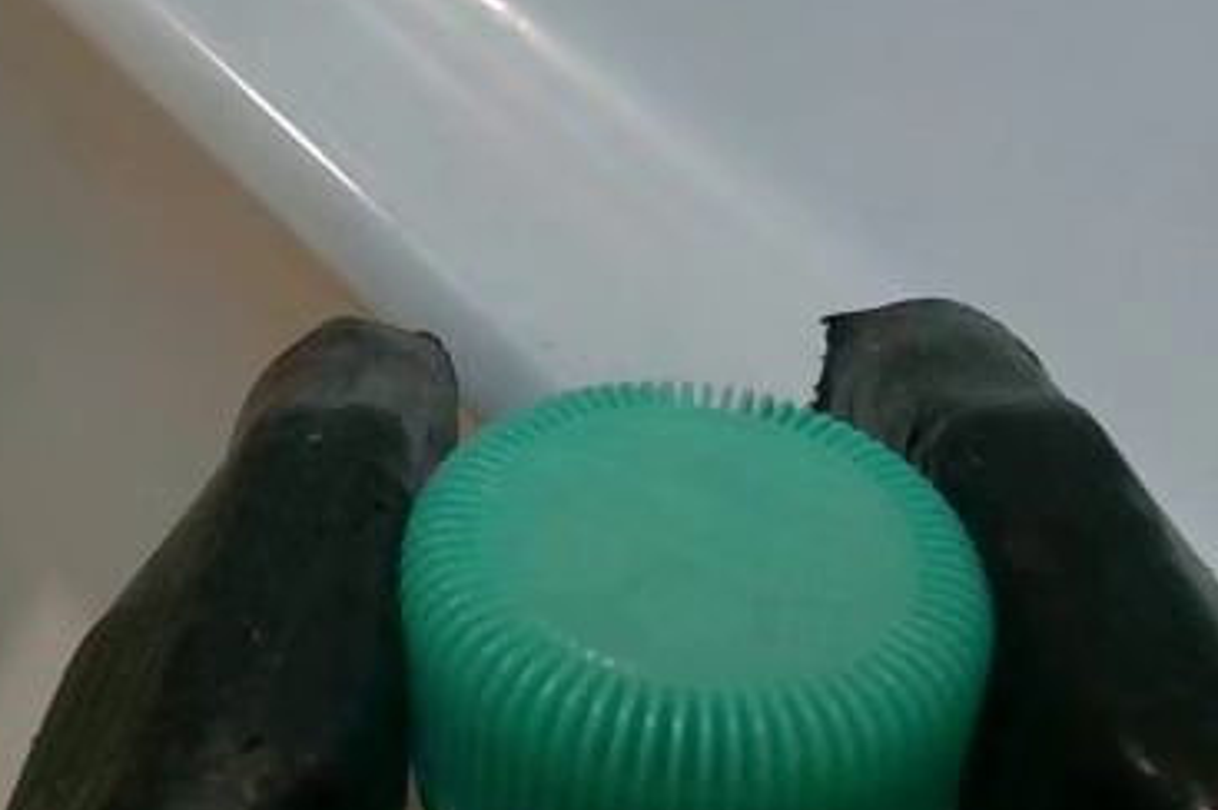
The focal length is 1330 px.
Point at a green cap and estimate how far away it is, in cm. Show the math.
Position in the image: (701, 615)
Edge pixels: (411, 664), (973, 717)
Apparent span = √((973 - 411)² + (717 - 664)²) = 564 px
True span ≈ 2.7 cm
Depth = focal length × true span / apparent span = 1330 × 2.7 / 564 = 6.4 cm
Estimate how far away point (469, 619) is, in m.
0.064
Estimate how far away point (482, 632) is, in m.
0.063
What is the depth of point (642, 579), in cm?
6.5
